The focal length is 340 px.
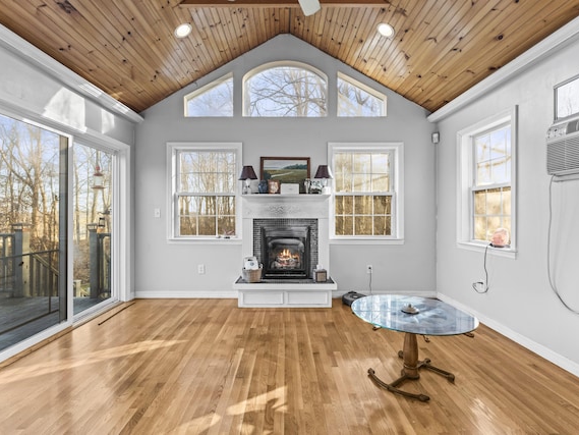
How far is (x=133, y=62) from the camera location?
358cm

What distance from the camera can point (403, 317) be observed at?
2334mm

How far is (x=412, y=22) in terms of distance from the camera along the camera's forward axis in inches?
127

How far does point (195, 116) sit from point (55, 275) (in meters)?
2.61

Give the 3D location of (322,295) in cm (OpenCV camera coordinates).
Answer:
(41, 97, 420)

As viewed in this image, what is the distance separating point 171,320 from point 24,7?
118 inches

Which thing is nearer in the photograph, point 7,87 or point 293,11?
point 7,87

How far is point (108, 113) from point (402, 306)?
3.86 m

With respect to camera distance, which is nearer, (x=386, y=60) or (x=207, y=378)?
(x=207, y=378)

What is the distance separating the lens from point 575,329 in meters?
2.47

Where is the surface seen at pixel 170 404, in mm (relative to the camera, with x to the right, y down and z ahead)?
(-728, 1146, 2072)

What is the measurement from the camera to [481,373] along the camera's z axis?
2476 mm

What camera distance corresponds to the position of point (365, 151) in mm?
4726

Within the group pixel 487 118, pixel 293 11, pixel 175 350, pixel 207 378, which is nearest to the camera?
pixel 207 378

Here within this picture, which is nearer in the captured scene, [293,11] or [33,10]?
[33,10]

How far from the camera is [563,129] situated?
2483mm

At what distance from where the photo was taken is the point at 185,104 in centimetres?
474

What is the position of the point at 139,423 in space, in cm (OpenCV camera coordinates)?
(-84, 115, 189)

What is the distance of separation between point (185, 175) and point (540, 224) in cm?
411

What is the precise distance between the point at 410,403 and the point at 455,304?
242cm

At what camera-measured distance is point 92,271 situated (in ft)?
13.1

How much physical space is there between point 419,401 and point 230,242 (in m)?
3.16

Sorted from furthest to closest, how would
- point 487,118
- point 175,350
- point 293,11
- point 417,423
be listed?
point 293,11
point 487,118
point 175,350
point 417,423
